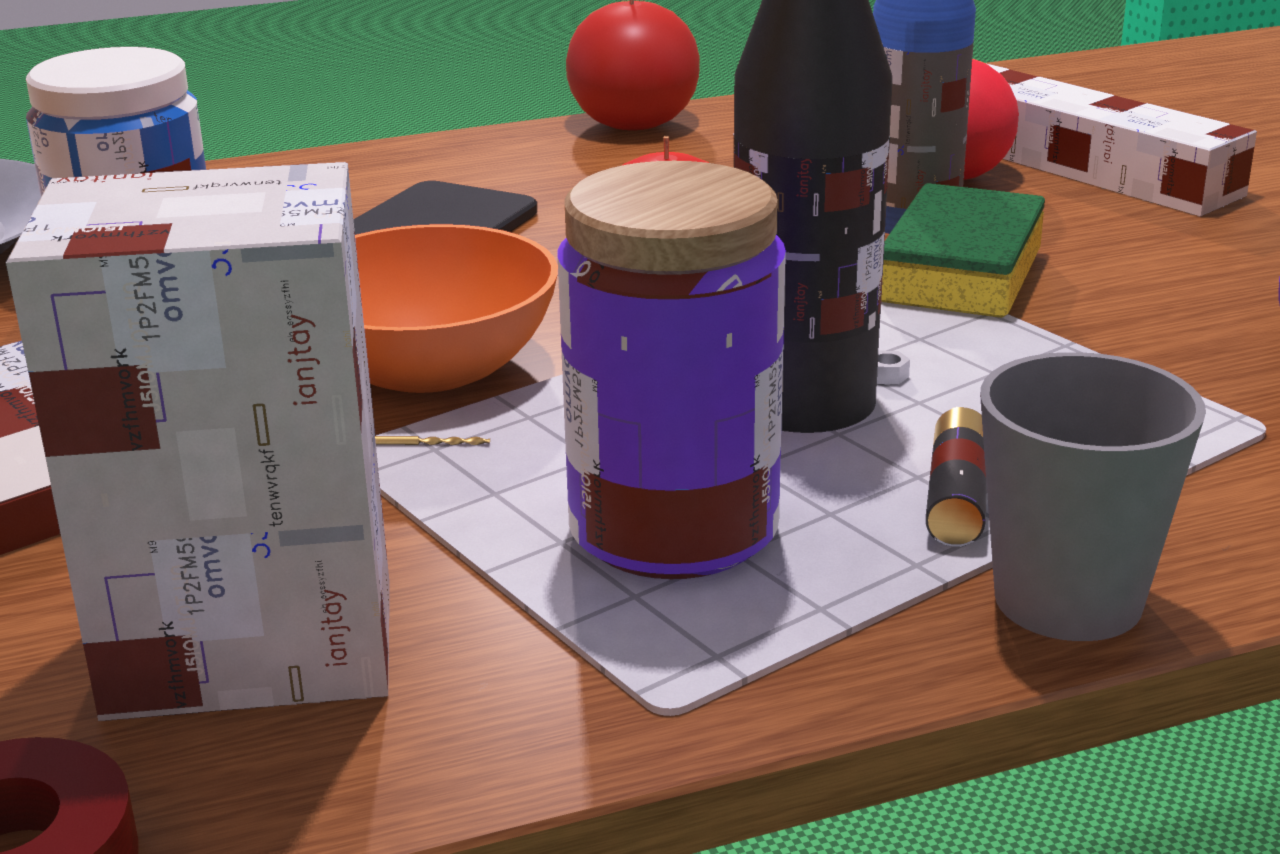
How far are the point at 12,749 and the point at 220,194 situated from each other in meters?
0.17

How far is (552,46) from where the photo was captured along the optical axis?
180.10 inches

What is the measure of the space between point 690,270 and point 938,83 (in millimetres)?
356

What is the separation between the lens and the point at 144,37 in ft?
15.51

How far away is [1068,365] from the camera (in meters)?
0.58

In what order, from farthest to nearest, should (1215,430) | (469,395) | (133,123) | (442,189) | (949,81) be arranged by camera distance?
(442,189)
(949,81)
(133,123)
(469,395)
(1215,430)

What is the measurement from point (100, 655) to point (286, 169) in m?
0.16

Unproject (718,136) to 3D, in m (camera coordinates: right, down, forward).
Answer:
(0.047, -0.175, 1.041)

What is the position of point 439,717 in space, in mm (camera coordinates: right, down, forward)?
(-62, 90, 538)

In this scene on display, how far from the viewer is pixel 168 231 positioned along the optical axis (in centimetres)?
48.4

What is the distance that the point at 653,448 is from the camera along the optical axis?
571 millimetres

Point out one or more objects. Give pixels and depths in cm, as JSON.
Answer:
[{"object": "nut", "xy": [892, 368], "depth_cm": 72.9}, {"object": "sponge", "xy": [962, 249], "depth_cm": 79.3}]

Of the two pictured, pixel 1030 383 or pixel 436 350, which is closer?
pixel 1030 383

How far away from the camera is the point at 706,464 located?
1.885 feet

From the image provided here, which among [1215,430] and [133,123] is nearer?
[1215,430]

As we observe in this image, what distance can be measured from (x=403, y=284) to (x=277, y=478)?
0.971ft

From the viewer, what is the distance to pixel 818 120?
63.5 cm

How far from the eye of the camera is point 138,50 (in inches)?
32.97
